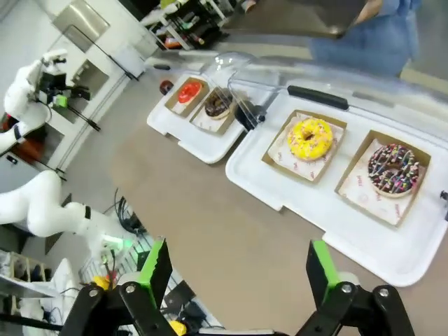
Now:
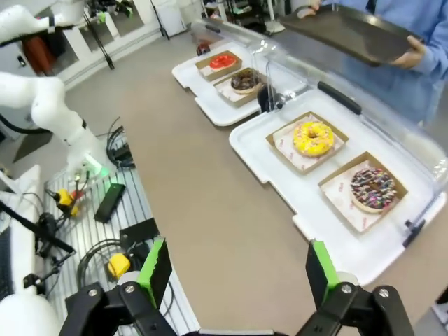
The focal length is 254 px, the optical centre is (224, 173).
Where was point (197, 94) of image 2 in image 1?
[179, 137]
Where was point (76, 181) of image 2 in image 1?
[105, 264]
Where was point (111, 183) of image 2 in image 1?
[138, 253]
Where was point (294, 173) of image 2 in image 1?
[305, 185]
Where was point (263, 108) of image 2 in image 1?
[247, 127]
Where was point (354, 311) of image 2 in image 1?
on the gripper
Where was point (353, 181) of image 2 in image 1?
[370, 172]
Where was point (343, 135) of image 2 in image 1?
[339, 122]
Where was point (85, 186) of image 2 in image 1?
[115, 264]
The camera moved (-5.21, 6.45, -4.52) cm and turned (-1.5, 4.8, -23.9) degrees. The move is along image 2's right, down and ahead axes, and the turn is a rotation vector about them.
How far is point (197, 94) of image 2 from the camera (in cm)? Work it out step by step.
In image 1: (179, 137)
Lens distortion: small
With the camera's turn undone = (179, 137) rotated by (1.5, -4.8, 23.9) degrees = (177, 110)
Parallax in x = 177 - 197 = -20 px
Pixels from centre = 177 - 224 = -47 px
Depth = (focal length * move right - pixels from centre * move ahead) / parallax = (254 * (-5.21) - (-47) * (-4.52)) / (-20) = (-1323.34 - 212.44) / (-20) = -1535.78 / (-20) = 76.8 cm
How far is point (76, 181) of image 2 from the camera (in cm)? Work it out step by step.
In image 1: (105, 264)
Lens distortion: too large to triangulate
Depth: about 82.5 cm
